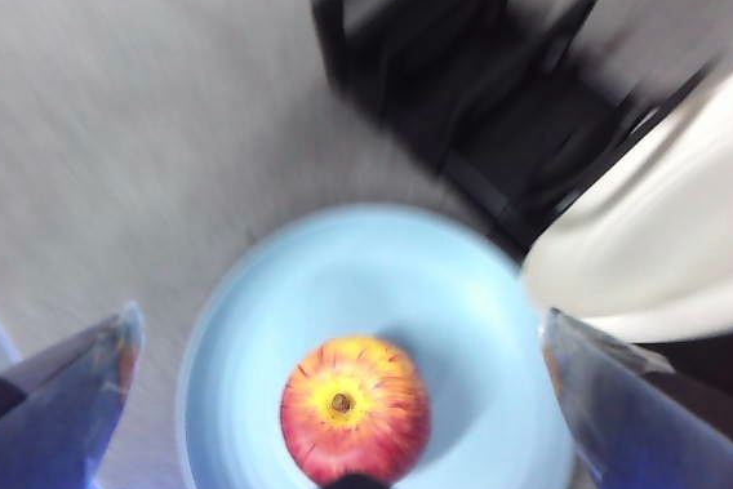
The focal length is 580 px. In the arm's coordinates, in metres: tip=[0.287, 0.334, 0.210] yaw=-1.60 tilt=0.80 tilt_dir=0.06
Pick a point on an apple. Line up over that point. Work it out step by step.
Apple: at (352, 408)
Where the gripper would land: (367, 392)
Offset right in the picture ≈ -0.006 m
Offset up in the picture ≈ -0.006 m
Picture right, in the arm's axes = (cos(yaw), sin(yaw)) = (cos(-1.60), sin(-1.60)) = (-0.029, -1.000)
Picture up, in the arm's axes = (-sin(yaw), cos(yaw)) = (1.000, -0.029)
Move = offset right × picture right + offset up × picture up = -0.006 × (-0.029, -1.000) + (-0.006) × (1.000, -0.029) = (-0.006, 0.006) m
Target = tip + move = (0.287, 0.334) + (-0.006, 0.006) = (0.281, 0.340) m
Distance to move = √((-0.006)² + 0.006²) = 0.008 m
Lined up before the move (within 0.02 m)? 0.008 < 0.02, so yes
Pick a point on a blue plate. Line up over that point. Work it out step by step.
Blue plate: at (257, 329)
Where the gripper would land: (367, 392)
Offset right in the picture ≈ -0.063 m
Offset up in the picture ≈ 0.041 m
Picture right, in the arm's axes = (cos(yaw), sin(yaw)) = (cos(-1.60), sin(-1.60)) = (-0.029, -1.000)
Picture up, in the arm's axes = (-sin(yaw), cos(yaw)) = (1.000, -0.029)
Move = offset right × picture right + offset up × picture up = -0.063 × (-0.029, -1.000) + 0.041 × (1.000, -0.029) = (0.043, 0.062) m
Target = tip + move = (0.287, 0.334) + (0.043, 0.062) = (0.330, 0.396) m
Distance to move = √(0.043² + 0.062²) = 0.075 m
Lined up before the move (within 0.02 m)? 0.075 ≥ 0.02, so no
